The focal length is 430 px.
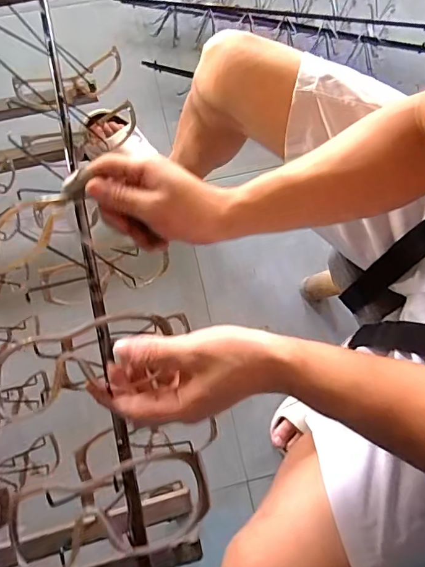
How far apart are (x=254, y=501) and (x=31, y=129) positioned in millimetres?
722

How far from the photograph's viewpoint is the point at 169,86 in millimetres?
861

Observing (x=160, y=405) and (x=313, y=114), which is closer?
(x=160, y=405)

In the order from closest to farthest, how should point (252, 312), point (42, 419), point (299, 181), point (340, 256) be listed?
point (299, 181) < point (340, 256) < point (42, 419) < point (252, 312)

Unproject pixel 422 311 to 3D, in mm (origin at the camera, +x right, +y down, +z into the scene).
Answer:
(216, 26, 445)

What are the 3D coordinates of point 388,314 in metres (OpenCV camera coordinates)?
(0.214, 0.034, 0.526)

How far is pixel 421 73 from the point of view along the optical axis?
0.883 meters

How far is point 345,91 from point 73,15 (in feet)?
2.453

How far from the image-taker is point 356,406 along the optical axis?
1.048 ft

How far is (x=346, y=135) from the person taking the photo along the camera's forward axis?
0.378 meters

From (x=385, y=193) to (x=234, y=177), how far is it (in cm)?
52.7

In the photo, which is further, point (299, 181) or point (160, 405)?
point (299, 181)

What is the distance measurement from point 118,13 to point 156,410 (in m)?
0.941

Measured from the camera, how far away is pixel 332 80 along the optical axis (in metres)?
0.431

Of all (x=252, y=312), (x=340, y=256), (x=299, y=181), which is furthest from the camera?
(x=252, y=312)

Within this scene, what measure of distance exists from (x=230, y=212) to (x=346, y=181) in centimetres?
10.6

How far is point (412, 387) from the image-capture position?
1.084 ft

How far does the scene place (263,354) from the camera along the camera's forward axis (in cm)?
31.8

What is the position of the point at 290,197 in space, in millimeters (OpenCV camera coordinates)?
(67, -75, 361)

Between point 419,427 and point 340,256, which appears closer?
point 419,427

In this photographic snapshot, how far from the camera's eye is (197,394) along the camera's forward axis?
0.309 meters

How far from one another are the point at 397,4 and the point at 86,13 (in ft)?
2.275

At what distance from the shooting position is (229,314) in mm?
859
